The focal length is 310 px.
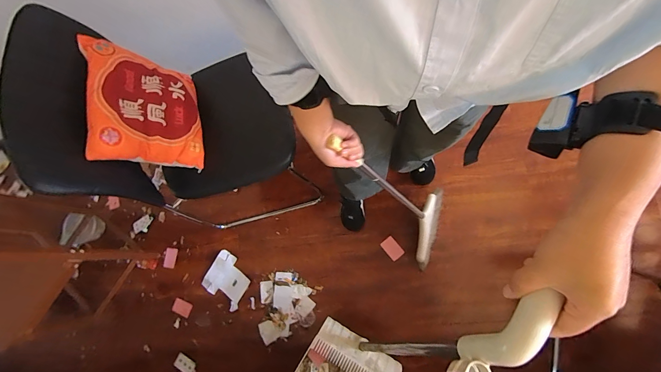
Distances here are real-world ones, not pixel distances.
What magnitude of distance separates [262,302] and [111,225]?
760mm

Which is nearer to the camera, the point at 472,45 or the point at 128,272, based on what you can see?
the point at 472,45

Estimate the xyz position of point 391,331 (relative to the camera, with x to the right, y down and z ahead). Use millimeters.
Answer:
(220, 524, 1102)

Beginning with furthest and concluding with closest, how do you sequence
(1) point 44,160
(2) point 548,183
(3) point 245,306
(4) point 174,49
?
(3) point 245,306 → (2) point 548,183 → (4) point 174,49 → (1) point 44,160

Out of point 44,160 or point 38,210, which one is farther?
point 38,210

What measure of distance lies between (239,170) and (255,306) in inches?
23.85

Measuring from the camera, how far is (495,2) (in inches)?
7.18

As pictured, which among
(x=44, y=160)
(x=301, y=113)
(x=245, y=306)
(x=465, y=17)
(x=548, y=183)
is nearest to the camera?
(x=465, y=17)

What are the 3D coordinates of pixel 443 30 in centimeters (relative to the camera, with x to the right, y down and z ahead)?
(7.6, -10.5, 20.5)

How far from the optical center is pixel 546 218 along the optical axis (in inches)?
40.70

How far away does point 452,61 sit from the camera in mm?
221

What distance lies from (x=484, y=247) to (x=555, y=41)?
1.031 meters

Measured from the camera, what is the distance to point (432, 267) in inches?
44.55

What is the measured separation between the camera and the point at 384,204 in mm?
1206

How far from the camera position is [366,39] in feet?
0.743

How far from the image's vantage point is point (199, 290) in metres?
1.265

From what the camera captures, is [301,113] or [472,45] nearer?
[472,45]

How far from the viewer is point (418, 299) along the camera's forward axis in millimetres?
1120

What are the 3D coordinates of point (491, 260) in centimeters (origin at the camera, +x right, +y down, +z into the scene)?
(56.5, 26.0, 107.0)

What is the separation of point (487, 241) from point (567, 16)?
104.8 centimetres

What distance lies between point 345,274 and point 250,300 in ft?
1.303

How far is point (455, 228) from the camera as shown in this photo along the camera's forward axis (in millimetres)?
1137

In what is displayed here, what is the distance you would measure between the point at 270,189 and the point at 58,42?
0.801 metres
